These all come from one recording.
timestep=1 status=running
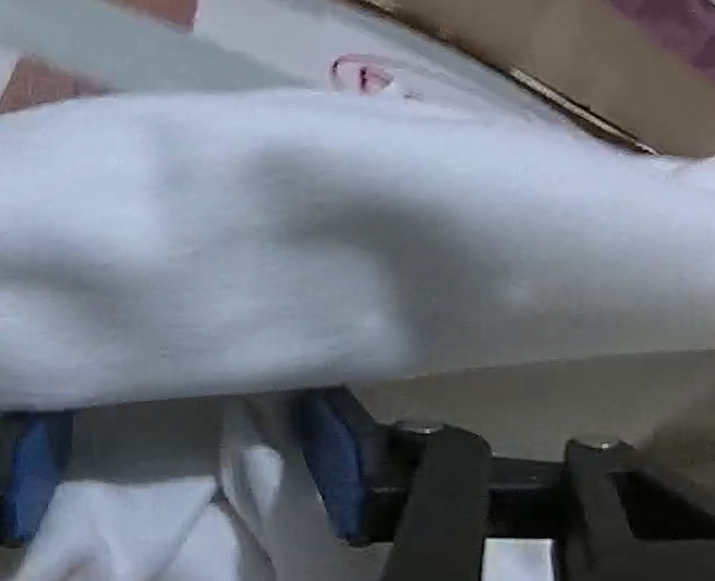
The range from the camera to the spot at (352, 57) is 16.8 in.
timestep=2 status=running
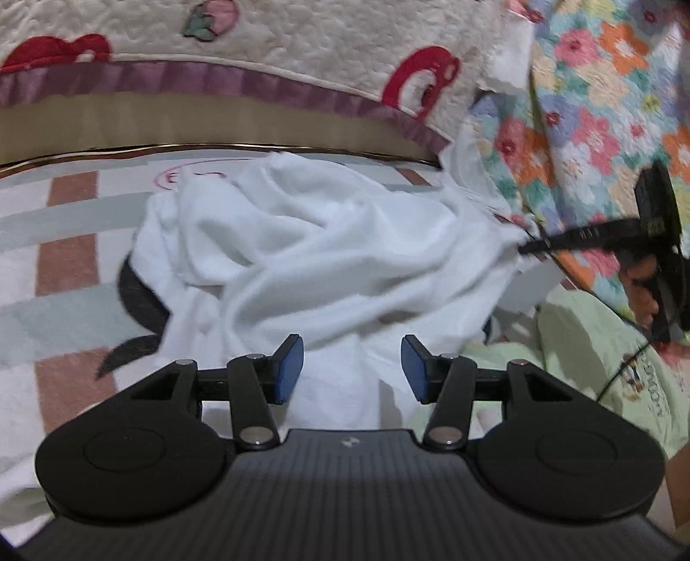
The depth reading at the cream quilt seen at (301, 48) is 15.6 in.
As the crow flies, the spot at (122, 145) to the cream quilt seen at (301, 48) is 11.8 in.
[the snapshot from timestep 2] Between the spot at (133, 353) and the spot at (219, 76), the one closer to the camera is the spot at (133, 353).
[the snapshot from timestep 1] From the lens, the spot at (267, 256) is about 4.5 in away.
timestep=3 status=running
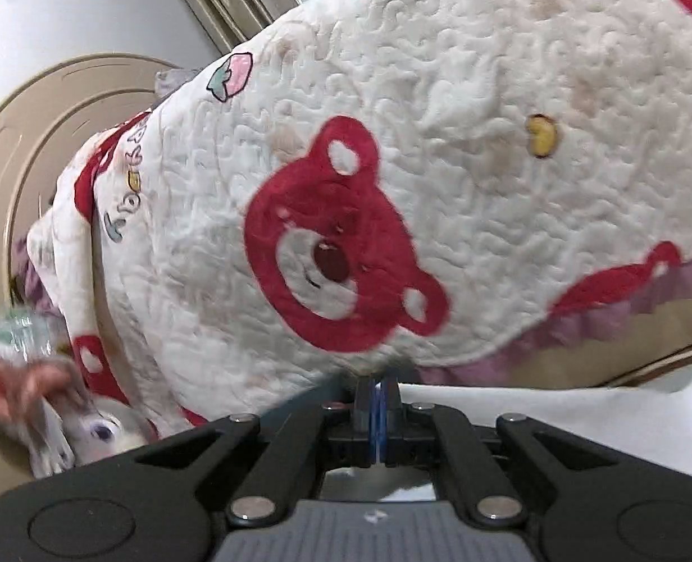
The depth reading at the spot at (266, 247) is 19.8 in.
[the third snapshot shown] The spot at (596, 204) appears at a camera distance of 13.9 in.
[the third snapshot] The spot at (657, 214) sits 13.1 in from the camera.
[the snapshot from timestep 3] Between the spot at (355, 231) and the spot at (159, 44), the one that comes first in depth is the spot at (355, 231).
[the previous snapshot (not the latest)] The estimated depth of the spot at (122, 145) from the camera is 13.9 in.
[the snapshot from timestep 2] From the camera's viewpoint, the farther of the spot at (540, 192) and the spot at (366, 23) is the spot at (540, 192).
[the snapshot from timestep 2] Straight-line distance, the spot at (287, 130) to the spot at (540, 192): 25.0 in.
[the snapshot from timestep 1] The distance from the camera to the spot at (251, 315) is 4.5 in.
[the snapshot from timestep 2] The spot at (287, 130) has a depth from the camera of 19.7 in.
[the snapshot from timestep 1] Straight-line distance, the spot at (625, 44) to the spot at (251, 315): 18.5 in.
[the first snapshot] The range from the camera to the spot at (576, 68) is 20.6 in.
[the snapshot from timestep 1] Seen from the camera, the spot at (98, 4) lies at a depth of 13.5 in.
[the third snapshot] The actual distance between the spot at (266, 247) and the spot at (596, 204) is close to 14.8 in.
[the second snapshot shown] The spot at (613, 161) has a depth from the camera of 21.3 in.
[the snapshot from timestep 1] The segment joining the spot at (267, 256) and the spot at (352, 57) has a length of 13.2 in.
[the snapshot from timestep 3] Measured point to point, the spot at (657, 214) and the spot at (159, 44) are 126.6 in apart.
